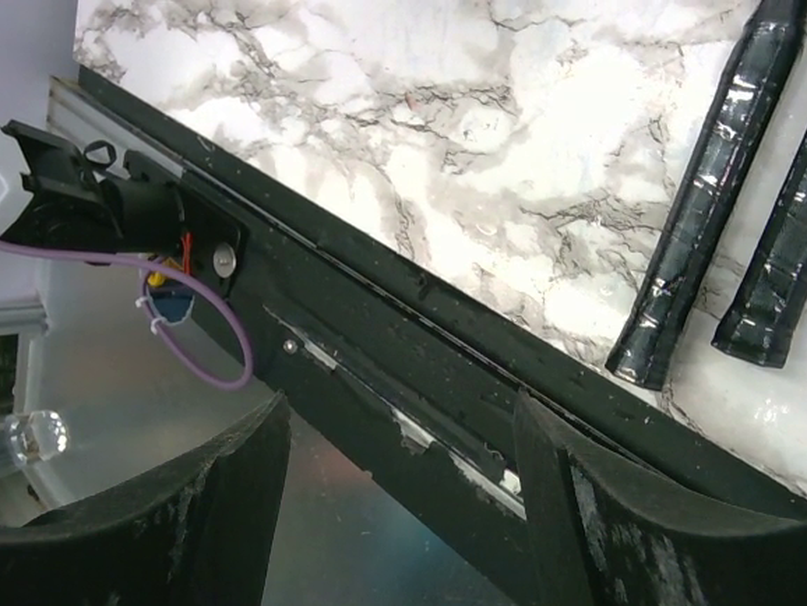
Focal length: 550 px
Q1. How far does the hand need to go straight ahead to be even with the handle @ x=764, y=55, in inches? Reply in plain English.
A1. The gripper's remaining advance to be level with the handle @ x=764, y=55 is 5.8 in.

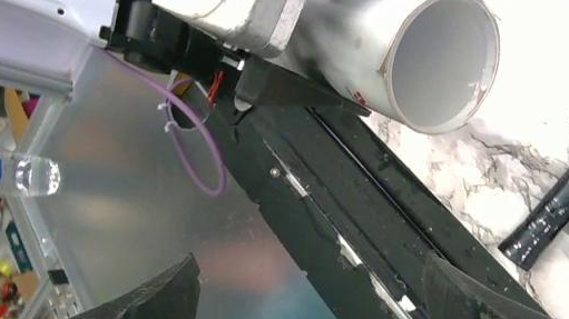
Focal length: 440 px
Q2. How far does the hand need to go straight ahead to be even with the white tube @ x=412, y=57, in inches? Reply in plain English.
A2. The gripper's remaining advance to be level with the white tube @ x=412, y=57 is 4.3 in.

